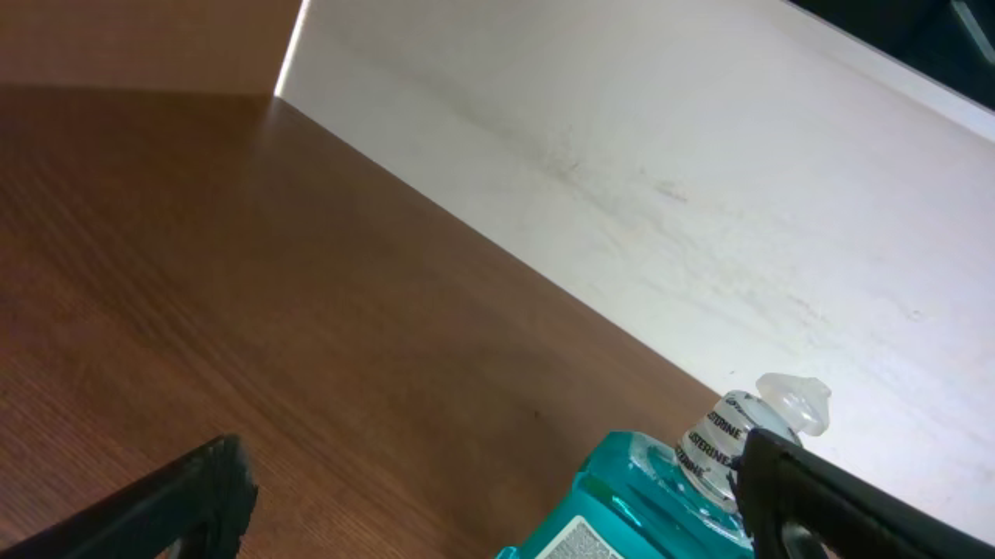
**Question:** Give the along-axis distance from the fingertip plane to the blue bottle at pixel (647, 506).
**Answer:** Close to 6.2 centimetres.

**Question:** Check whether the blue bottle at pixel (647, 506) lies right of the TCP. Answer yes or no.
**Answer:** yes

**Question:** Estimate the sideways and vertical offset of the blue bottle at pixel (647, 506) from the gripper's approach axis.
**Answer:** You'd move 5.7 centimetres right and 8.8 centimetres down.

